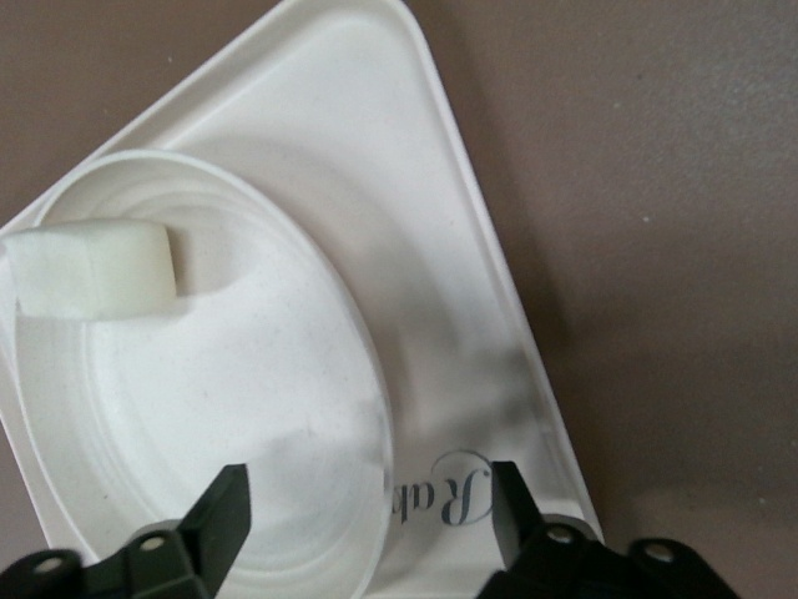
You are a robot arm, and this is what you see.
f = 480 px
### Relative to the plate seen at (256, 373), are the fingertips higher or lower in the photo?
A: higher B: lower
B

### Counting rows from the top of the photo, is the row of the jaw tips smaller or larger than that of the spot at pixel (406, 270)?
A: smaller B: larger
B

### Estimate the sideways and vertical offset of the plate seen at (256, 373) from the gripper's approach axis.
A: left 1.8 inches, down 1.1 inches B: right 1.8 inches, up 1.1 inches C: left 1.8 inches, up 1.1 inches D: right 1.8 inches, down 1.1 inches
C

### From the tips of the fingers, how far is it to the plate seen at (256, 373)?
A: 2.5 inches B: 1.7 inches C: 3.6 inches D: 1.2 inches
A

